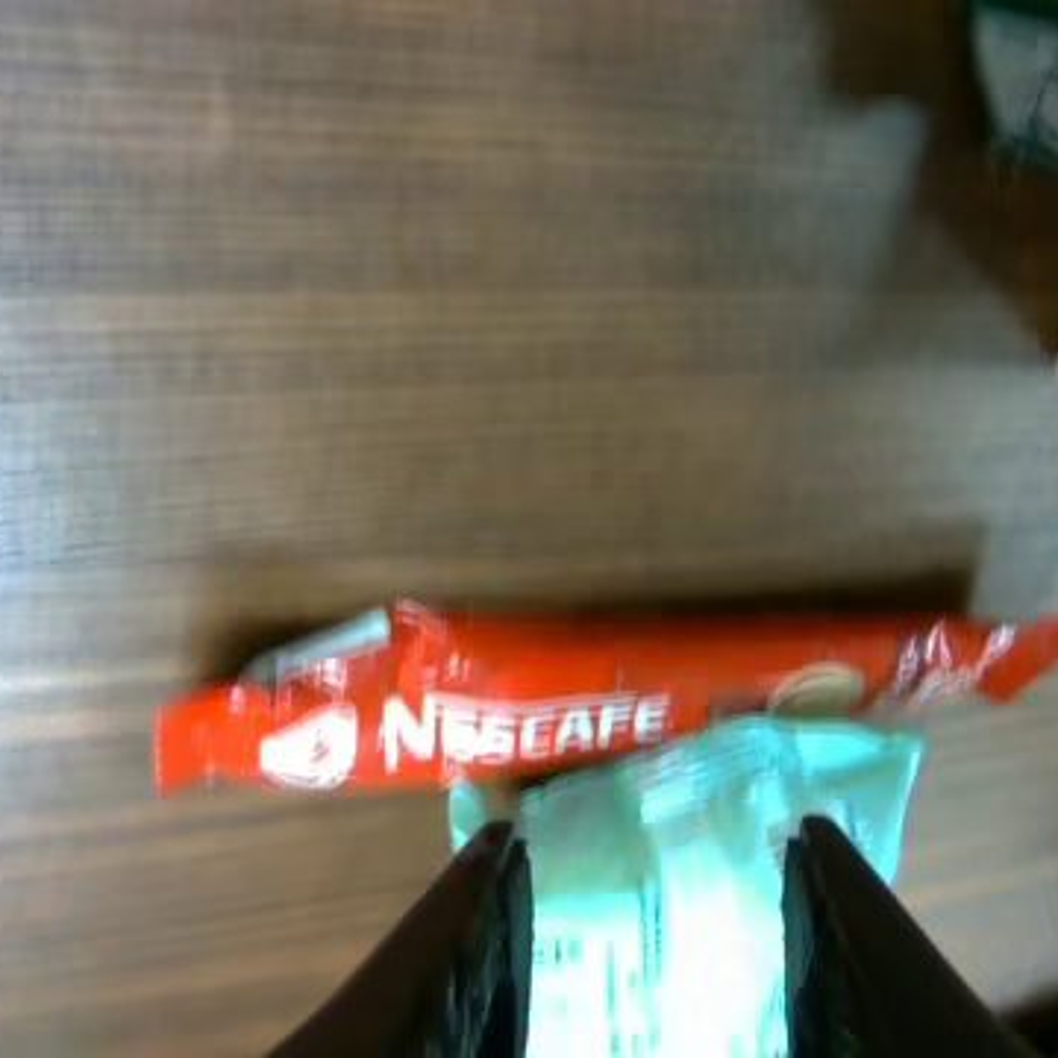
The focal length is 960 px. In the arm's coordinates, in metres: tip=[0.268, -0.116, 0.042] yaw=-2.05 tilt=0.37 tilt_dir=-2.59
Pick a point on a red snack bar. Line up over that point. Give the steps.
Red snack bar: at (430, 695)
Where the gripper would land: (533, 533)
Offset right in the image ~ -0.018 m
Offset up in the image ~ -0.019 m
Image right, in the arm's axes = (cos(yaw), sin(yaw)) = (cos(-2.05), sin(-2.05)) = (-0.461, -0.887)
Image up, in the arm's axes = (-sin(yaw), cos(yaw)) = (0.887, -0.461)
Move = offset right * image right + offset up * image up = -0.018 * (-0.461, -0.887) + (-0.019) * (0.887, -0.461) = (-0.009, 0.025) m
Goal = tip + move = (0.268, -0.116) + (-0.009, 0.025) = (0.259, -0.091) m
Distance to move = sqrt((-0.009)**2 + 0.025**2) = 0.027 m
Lined up already (within 0.02 m)? 0.027 >= 0.02, so no
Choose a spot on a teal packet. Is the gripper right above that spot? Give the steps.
Teal packet: at (715, 803)
Where the gripper would land: (533, 533)
Offset right in the image ~ 0.023 m
Offset up in the image ~ -0.047 m
Image right, in the arm's axes = (cos(yaw), sin(yaw)) = (cos(-2.05), sin(-2.05)) = (-0.461, -0.887)
Image up, in the arm's axes = (-sin(yaw), cos(yaw)) = (0.887, -0.461)
Move = offset right * image right + offset up * image up = 0.023 * (-0.461, -0.887) + (-0.047) * (0.887, -0.461) = (-0.052, 0.001) m
Goal = tip + move = (0.268, -0.116) + (-0.052, 0.001) = (0.216, -0.115) m
Distance to move = sqrt((-0.052)**2 + 0.001**2) = 0.052 m
Lined up (within 0.02 m)? 0.052 >= 0.02, so no
